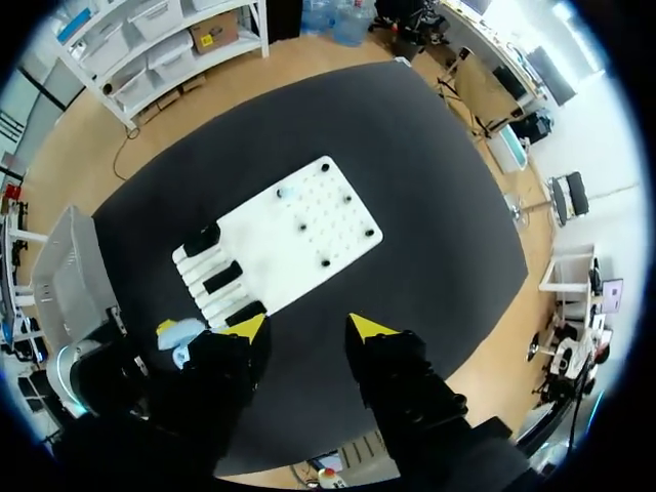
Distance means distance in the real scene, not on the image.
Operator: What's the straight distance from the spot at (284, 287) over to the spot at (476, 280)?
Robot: about 0.373 meters
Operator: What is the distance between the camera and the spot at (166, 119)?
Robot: about 1.069 meters
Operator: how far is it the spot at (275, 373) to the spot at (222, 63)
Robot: about 1.915 meters
